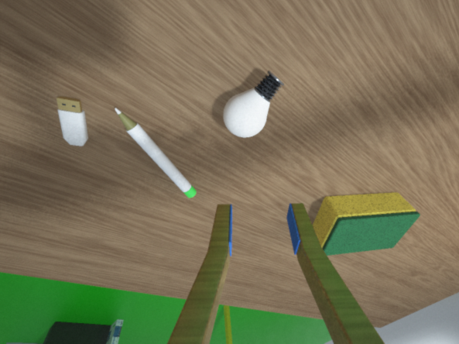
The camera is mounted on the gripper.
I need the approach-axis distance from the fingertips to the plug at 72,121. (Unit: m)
0.088 m

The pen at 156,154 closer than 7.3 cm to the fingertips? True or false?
False

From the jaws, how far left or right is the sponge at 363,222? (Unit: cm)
Right: 13.6 cm

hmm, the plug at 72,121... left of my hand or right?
Left

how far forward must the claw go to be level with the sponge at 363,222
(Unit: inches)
3.4 in

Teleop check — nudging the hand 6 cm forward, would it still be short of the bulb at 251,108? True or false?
True

